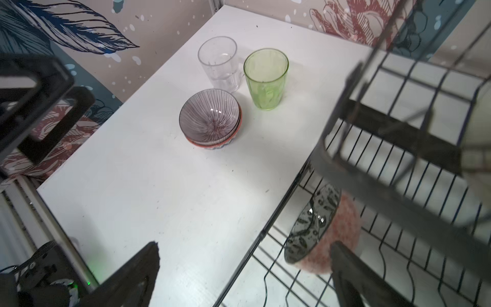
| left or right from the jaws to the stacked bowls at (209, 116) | Left |
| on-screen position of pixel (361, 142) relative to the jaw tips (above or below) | Above |
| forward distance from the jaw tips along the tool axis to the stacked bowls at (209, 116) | 298 millimetres |
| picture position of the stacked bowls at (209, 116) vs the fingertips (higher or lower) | Higher |
